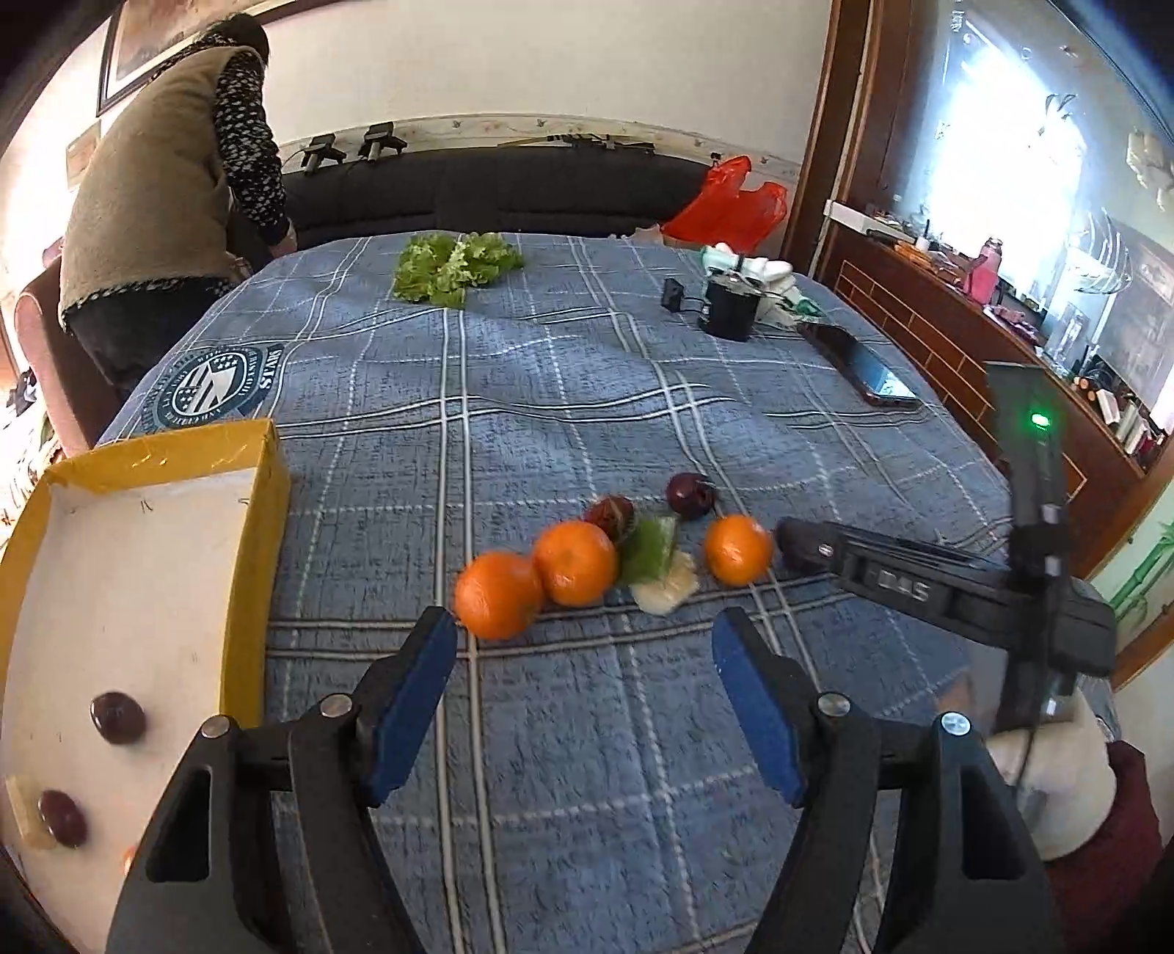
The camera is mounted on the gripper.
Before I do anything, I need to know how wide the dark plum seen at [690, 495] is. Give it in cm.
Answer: 3
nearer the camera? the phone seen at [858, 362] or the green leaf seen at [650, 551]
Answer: green leaf
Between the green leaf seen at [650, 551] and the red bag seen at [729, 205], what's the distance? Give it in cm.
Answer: 115
